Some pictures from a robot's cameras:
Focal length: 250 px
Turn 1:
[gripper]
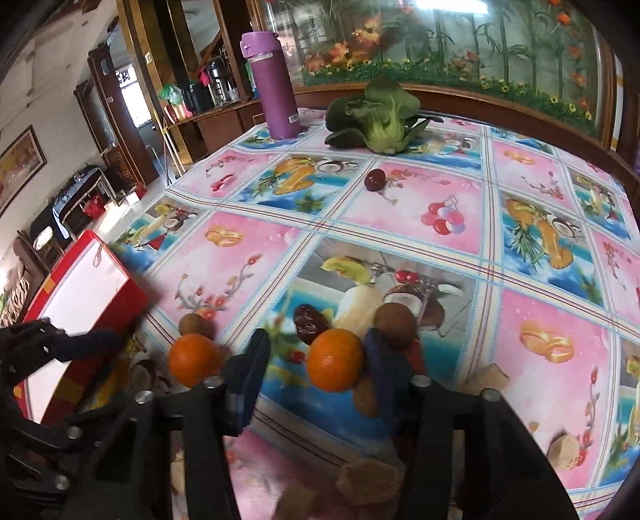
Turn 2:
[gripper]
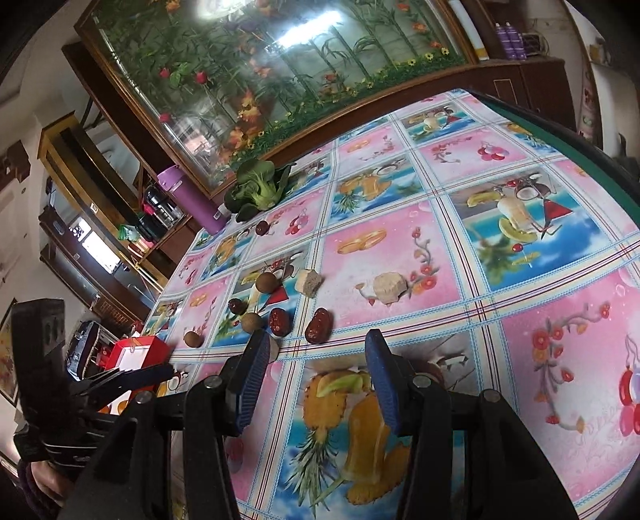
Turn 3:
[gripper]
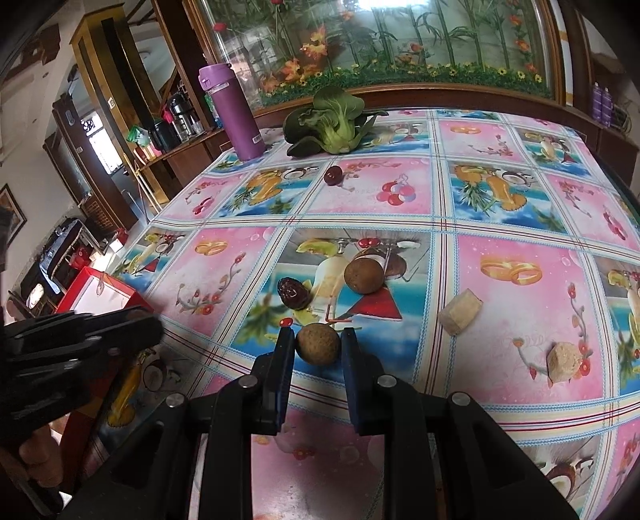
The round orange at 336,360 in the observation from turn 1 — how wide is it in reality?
1.1 inches
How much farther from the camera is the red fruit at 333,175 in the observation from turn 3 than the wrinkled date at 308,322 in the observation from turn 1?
5.1 inches
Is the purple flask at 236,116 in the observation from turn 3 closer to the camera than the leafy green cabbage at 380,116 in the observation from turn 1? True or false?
false
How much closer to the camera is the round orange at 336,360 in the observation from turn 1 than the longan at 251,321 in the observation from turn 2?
4.9 inches
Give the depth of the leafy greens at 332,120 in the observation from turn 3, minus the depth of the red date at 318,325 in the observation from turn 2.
4.2 inches
